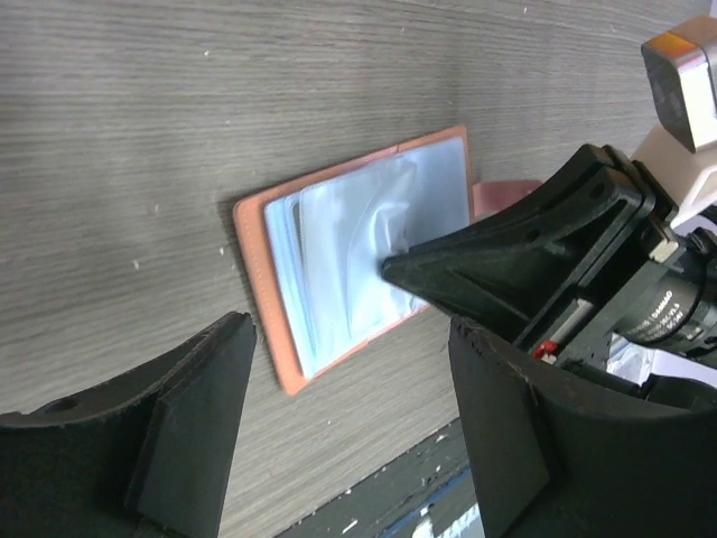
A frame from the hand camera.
From the camera's point of view, is the point at (x=120, y=428) or the point at (x=528, y=333) farther away?
A. the point at (x=528, y=333) B. the point at (x=120, y=428)
A.
If you stretched a string from the point at (x=431, y=66) straight to the point at (x=120, y=428), how long would it be?
A. 10.7 centimeters B. 51.7 centimeters C. 23.5 centimeters
C.
Which is closer to where the photo was taken from, the point at (x=233, y=359) or the point at (x=431, y=66)?
A. the point at (x=431, y=66) B. the point at (x=233, y=359)
B.
Work out how far the point at (x=297, y=213) is from the camera's viewpoint.
A. 86.1 centimeters B. 20.2 centimeters C. 9.8 centimeters D. 41.7 centimeters
B.
Can you tell how far the point at (x=258, y=207) is from the camera?
A. 26.7 centimeters B. 19.0 centimeters
B.
I'm wondering how far the point at (x=233, y=359) is from the point at (x=297, y=213).
A. 1.9 centimeters B. 9.2 centimeters C. 20.3 centimeters D. 4.2 centimeters
B.
Measure how far the point at (x=528, y=333) and the point at (x=579, y=174) are from each other.
A. 5.6 centimeters B. 7.9 centimeters
B.
How far into the scene is the point at (x=579, y=174), counting from the camera?
A. 20.1 centimeters B. 10.7 centimeters C. 5.6 centimeters
A.
